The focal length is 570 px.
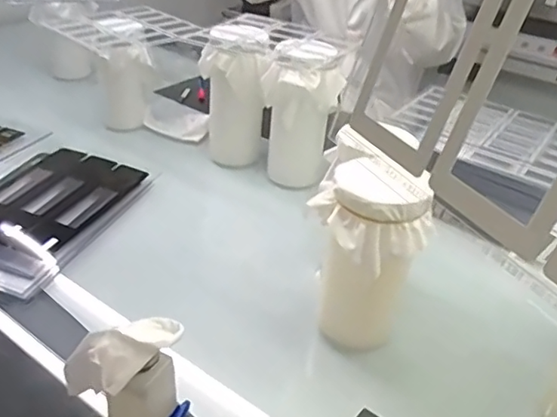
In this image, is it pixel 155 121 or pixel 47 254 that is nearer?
pixel 47 254

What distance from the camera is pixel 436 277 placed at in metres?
0.72

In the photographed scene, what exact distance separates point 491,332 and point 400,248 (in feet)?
0.70

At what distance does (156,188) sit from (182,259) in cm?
14.4

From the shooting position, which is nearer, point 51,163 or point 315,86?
point 315,86

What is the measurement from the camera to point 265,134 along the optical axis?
1.10 m

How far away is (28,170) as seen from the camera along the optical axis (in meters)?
1.04

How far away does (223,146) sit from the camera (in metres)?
1.12

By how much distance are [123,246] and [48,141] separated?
0.42 m

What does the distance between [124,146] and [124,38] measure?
0.27 m

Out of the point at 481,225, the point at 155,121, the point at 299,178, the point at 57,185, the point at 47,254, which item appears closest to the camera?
the point at 481,225

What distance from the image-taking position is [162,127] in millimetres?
1220

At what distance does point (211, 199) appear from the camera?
1.09 m

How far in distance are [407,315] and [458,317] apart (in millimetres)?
63

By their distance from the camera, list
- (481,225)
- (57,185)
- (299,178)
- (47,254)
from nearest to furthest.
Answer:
(481,225)
(47,254)
(57,185)
(299,178)

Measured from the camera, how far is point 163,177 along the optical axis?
1.05m

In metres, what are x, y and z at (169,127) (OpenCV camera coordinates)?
(-0.230, -0.170, 1.196)

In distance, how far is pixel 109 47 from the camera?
3.597ft

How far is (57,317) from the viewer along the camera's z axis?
869mm

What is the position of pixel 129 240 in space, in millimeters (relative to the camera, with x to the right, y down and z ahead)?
(-255, 56, 969)

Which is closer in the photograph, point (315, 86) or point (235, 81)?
point (315, 86)

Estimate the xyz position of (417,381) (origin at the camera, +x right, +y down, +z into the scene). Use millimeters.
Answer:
(188, 235, 777)

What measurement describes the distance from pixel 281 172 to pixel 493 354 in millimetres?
521
